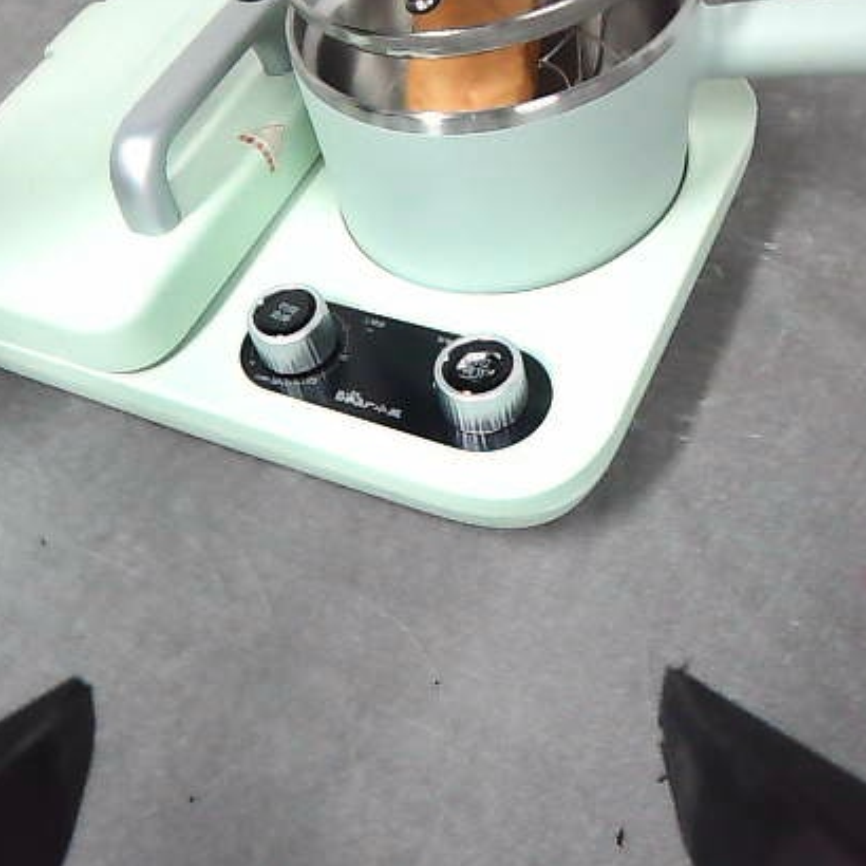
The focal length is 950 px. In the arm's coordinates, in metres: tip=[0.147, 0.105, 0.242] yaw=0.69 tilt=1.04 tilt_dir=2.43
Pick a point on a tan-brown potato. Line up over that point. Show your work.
Tan-brown potato: pixel (467, 70)
Where the gripper would land: below the image
Offset right in the image ≈ 0.010 m
Offset up in the image ≈ 0.277 m
Image right, in the arm's axes = (cos(yaw), sin(yaw)) = (cos(0.69), sin(0.69)) = (0.771, 0.637)
Image up, in the arm's axes = (-sin(yaw), cos(yaw)) = (-0.637, 0.771)
Move = offset right * image right + offset up * image up = 0.010 * (0.771, 0.637) + 0.277 * (-0.637, 0.771) = (-0.169, 0.220) m
Target = tip + move = (0.147, 0.105) + (-0.169, 0.220) = (-0.022, 0.325) m
Length of the move = sqrt((-0.169)^2 + 0.220^2) = 0.277 m
Lined up before the move (within 0.02 m)? 0.277 >= 0.02, so no
